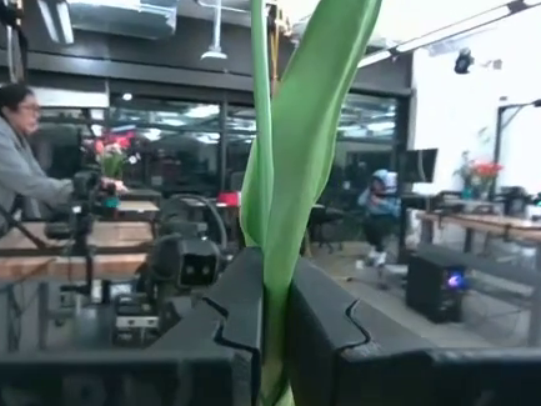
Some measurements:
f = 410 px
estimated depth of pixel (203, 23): 189 in.
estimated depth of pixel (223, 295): 3 in.
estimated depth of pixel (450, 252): 143 in.
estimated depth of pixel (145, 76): 183 in.
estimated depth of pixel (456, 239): 153 in.
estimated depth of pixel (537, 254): 117 in.
